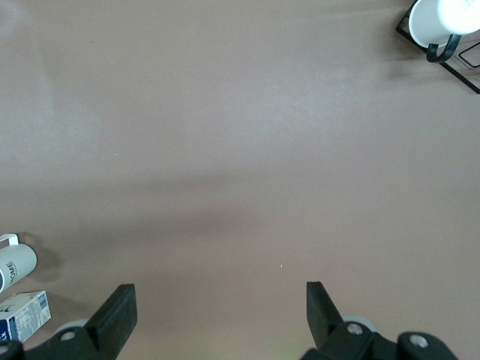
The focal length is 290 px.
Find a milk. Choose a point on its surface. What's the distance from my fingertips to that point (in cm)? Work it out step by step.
Where the fingertips would meet: at (222, 286), depth ≈ 16.4 cm
Milk: at (22, 315), depth ≈ 59.8 cm
Forward = object depth - fingertip depth = 59.8 - 16.4 = 43.4 cm
Right of the fingertips ≈ -44.4 cm
Down from the fingertips ≈ 21.9 cm
Straight-line distance = √(forward² + right² + down²) = √(43.4² + (-44.4)² + 21.9²) = 65.8 cm
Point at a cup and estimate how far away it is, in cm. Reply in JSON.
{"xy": [14, 263], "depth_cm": 59.6}
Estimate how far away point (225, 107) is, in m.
0.601
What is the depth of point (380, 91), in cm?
59.0
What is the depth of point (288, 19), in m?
0.572
